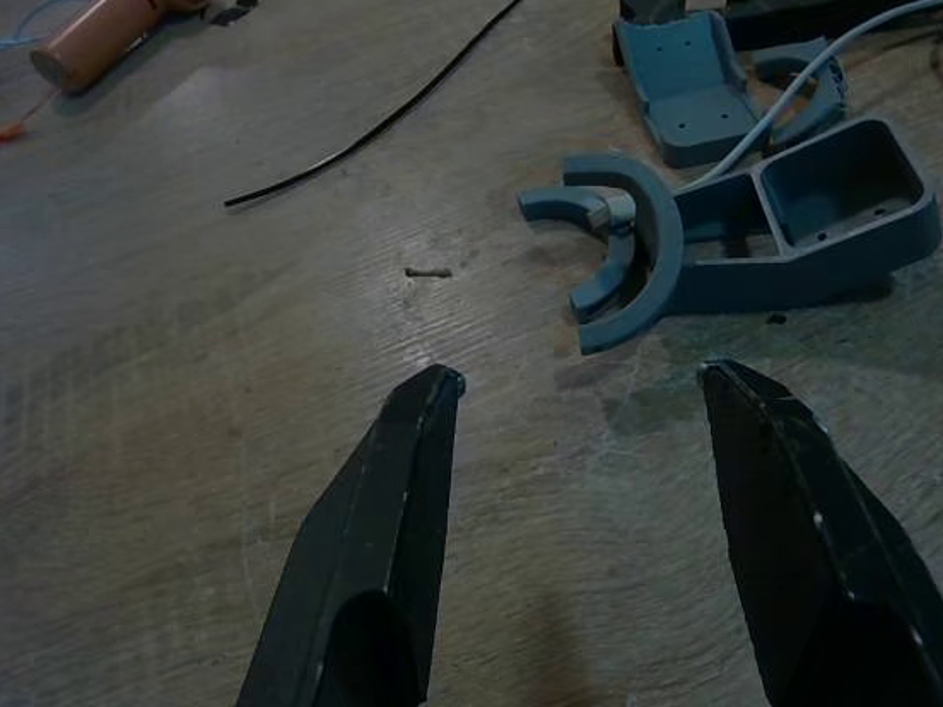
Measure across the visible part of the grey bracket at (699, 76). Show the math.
True size ≈ 4.1 cm
Edge pixels: (641, 100), (738, 62)
Size in the image = √((738 - 641)² + (100 - 62)²) = 104 px
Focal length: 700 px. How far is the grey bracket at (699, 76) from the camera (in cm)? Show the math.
Distance = focal length × true size / size in the image = 700 × 4.1 / 104 = 27.6 cm
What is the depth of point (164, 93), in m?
0.357
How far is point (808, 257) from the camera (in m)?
0.196
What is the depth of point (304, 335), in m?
0.234
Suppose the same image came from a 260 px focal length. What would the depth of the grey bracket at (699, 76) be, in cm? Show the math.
Distance = focal length × true size / size in the image = 260 × 4.1 / 104 = 10.2 cm
